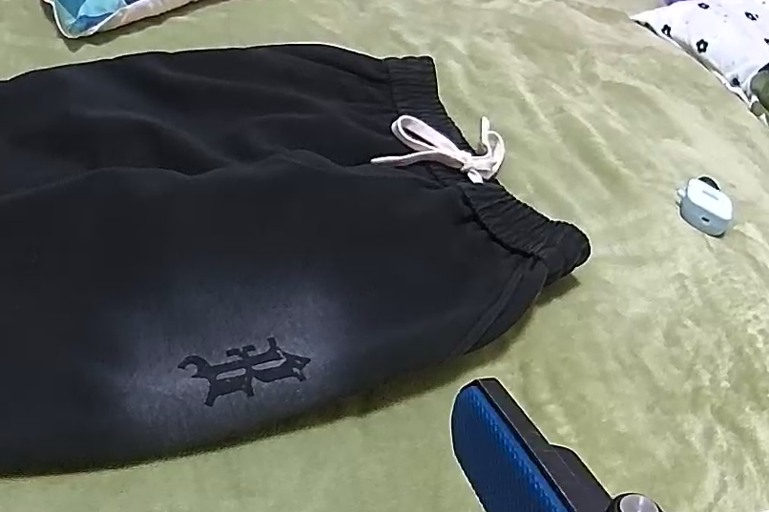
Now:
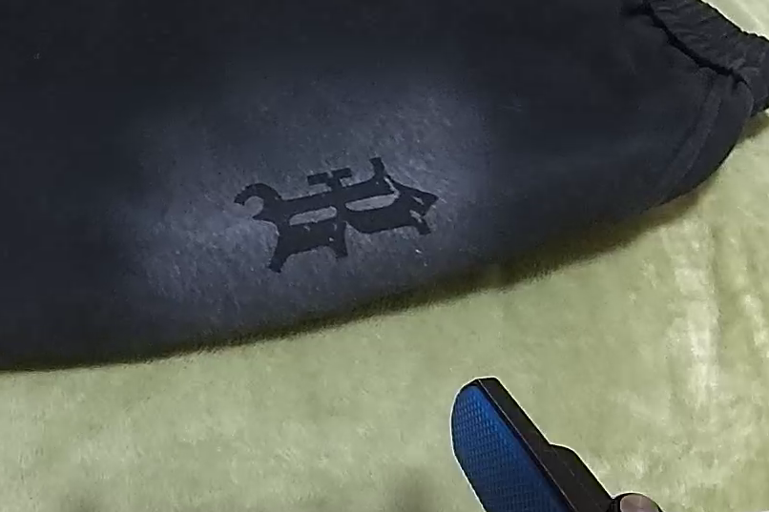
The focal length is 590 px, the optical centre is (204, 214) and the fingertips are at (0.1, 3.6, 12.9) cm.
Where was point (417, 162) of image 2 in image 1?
[299, 339]
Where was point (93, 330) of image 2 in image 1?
[87, 444]
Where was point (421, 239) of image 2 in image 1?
[300, 384]
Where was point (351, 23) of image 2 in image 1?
[256, 247]
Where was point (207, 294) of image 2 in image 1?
[168, 420]
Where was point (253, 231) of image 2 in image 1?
[193, 383]
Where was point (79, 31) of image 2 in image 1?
[66, 246]
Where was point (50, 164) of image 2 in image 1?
[48, 339]
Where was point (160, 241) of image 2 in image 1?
[133, 391]
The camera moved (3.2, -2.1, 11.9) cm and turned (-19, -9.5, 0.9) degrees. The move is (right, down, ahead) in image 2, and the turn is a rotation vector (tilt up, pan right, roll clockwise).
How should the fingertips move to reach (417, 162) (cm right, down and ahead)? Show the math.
Same point in image 1: (299, 339)
Lens distortion: too large to triangulate
Estimated depth ≈ 22.7 cm
Right of the camera ≈ 8.6 cm
Down from the camera ≈ -2.1 cm
Offset = (right, down, depth) - fingertips = (8.6, -2.1, 22.7) - (0.1, 3.6, 12.9) = (8.5, -5.7, 9.8) cm
Would the fingertips close on that exact spot? no
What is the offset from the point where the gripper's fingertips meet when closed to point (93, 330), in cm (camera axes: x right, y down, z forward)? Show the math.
Same point in image 1: (87, 444)
Lens distortion: large, but it mostly cancels out here
Without the rotation = (87, 444) rotated by (19, 9.5, -0.9) degrees = (193, 236)
Parallax in x = 193 - 93 = 100 px
Pixels from centre = 193 - 204 = -11 px
Depth = (focal length × move right - pixels from centre × move ahead) / parallax = (590 × 3.2 - (-11) × 11.9) / 100 = (1888 - (-130.9)) / 100 = 2018.9 / 100 = 20.2 cm
Right of the camera ≈ -3.9 cm
Down from the camera ≈ 4.1 cm
Offset = (right, down, depth) - fingertips = (-3.9, 4.1, 20.2) - (0.1, 3.6, 12.9) = (-4.0, 0.5, 7.3) cm
Would the fingertips close on that exact spot? no
